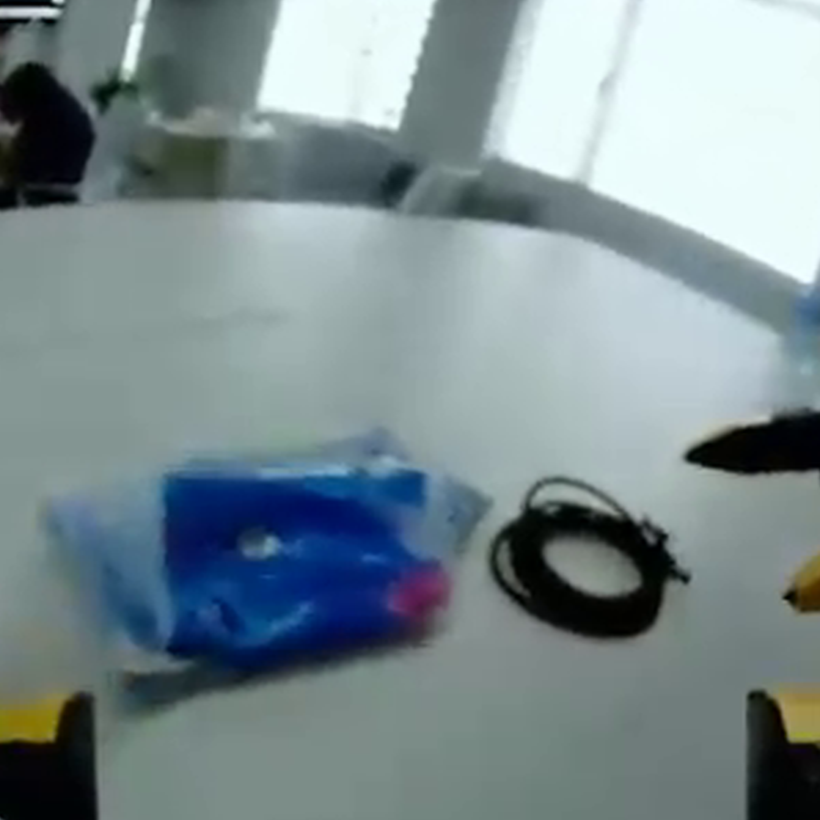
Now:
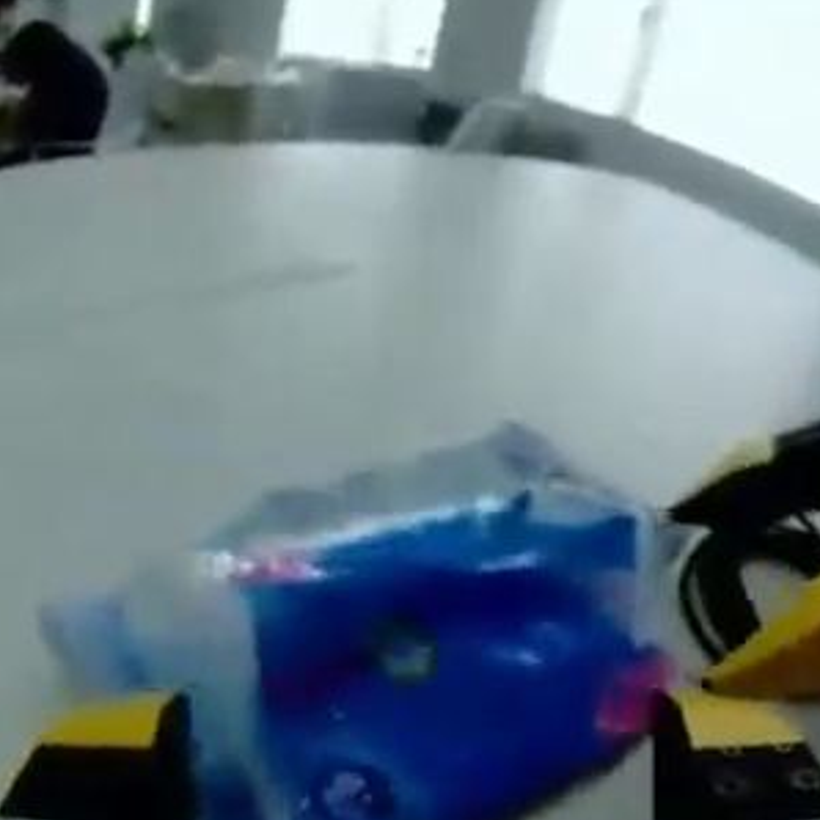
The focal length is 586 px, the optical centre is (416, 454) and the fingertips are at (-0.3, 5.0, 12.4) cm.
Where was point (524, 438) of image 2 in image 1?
[383, 437]
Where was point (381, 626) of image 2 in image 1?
[245, 519]
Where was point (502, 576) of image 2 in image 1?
[330, 502]
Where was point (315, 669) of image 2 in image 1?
[200, 545]
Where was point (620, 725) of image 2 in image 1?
[407, 608]
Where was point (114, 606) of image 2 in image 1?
[86, 507]
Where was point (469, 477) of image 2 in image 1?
[330, 454]
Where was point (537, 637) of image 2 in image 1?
[351, 544]
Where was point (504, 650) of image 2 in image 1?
[327, 548]
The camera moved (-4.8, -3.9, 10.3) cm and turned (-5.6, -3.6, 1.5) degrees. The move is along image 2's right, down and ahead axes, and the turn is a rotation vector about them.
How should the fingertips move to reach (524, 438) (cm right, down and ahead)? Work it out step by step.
Match in image 1: (383, 437)
Lens distortion: small
Corrected for the turn = (383, 437) rotated by (5.6, 3.6, -1.5) degrees = (419, 380)
Disparity in x = 419 - 524 = -105 px
Pixels from centre = 419 - 416 = 3 px
Depth = (focal length * move right - pixels from centre * move ahead) / disparity = (586 * (-4.8) - 3 * 10.3) / (-105) = (-2812.8 - 30.9) / (-105) = -2843.7 / (-105) = 27.1 cm
Right of the camera = (x - centre x) * depth / focal length = (524 - 416) * 27.1 / 586 = 5.0 cm
Down from the camera = (y - centre y) * depth / focal length = (438 - 454) * 27.1 / 586 = -0.7 cm
Offset = (right, down, depth) - fingertips = (5.0, -0.7, 27.1) - (-0.3, 5.0, 12.4) = (5.3, -5.7, 14.7) cm
If I closed now, would that point be between the fingertips? no
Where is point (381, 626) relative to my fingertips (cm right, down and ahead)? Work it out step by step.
Match in image 1: (245, 519)
Lens distortion: small
Corrected for the turn = (245, 519) rotated by (5.6, 3.6, -1.5) degrees = (286, 465)
Disparity in y = 465 - 626 = -161 px
Pixels from centre = 465 - 454 = 11 px
Depth = (focal length * move down - pixels from centre * move ahead) / disparity = (586 * (-3.9) - 11 * 10.3) / (-161) = (-2285.4 - 113.3) / (-161) = -2398.7 / (-161) = 14.9 cm
Right of the camera = (x - centre x) * depth / focal length = (381 - 416) * 14.9 / 586 = -0.9 cm
Down from the camera = (y - centre y) * depth / focal length = (626 - 454) * 14.9 / 586 = 4.4 cm
Offset = (right, down, depth) - fingertips = (-0.9, 4.4, 14.9) - (-0.3, 5.0, 12.4) = (-0.6, -0.6, 2.5) cm
If I closed now, would that point be between the fingertips? no
